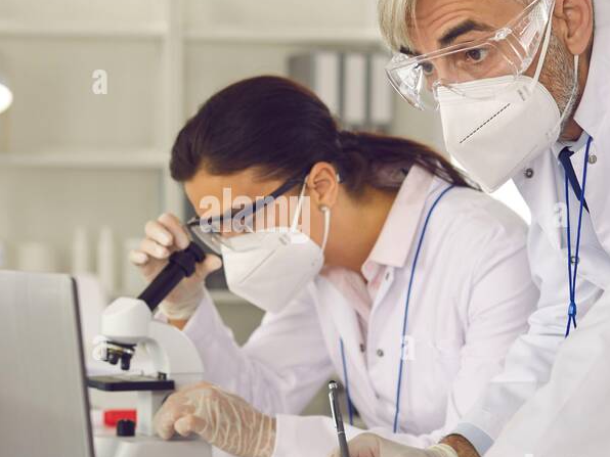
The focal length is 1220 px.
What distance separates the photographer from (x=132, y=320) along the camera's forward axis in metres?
1.77

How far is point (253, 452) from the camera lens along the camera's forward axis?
169 centimetres

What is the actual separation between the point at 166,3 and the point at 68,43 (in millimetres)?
399

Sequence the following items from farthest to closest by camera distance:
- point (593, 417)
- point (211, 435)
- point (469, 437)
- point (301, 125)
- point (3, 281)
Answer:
point (301, 125)
point (211, 435)
point (469, 437)
point (593, 417)
point (3, 281)

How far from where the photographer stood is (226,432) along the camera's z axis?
5.54ft

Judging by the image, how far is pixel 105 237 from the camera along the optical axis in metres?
4.23

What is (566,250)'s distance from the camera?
1.57 metres

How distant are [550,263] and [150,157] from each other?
9.01 feet

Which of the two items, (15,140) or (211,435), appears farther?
(15,140)

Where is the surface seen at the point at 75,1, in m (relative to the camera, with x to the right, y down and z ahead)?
(-0.84, -0.83, 4.43)

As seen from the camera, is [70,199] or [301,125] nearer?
[301,125]

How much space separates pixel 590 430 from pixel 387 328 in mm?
873

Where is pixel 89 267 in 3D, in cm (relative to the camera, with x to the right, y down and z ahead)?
(-77, 14, 429)

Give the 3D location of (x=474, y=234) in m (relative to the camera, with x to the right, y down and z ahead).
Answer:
(0.26, 0.01, 1.91)

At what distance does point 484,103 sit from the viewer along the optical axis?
145cm

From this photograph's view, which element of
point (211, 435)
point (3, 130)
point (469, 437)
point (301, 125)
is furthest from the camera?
point (3, 130)

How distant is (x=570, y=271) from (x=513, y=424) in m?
0.42

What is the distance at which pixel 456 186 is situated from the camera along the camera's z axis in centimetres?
208

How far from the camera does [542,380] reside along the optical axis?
4.87 feet

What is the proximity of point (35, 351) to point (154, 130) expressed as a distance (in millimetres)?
3616

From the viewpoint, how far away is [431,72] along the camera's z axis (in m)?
1.50

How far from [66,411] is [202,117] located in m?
1.25

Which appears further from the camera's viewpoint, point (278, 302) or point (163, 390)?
point (278, 302)
